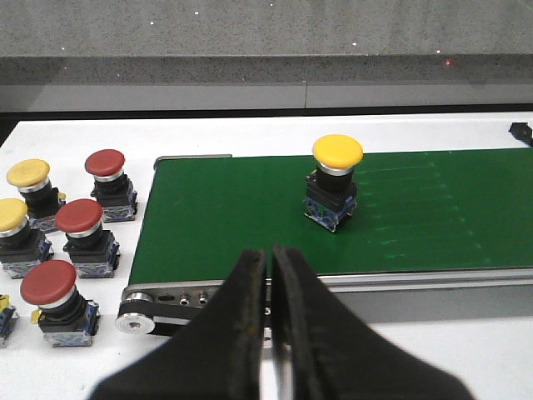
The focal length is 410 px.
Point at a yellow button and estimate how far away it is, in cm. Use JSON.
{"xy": [339, 152], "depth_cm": 30.0}
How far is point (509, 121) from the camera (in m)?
0.592
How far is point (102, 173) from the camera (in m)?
0.394
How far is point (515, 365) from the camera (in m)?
0.329
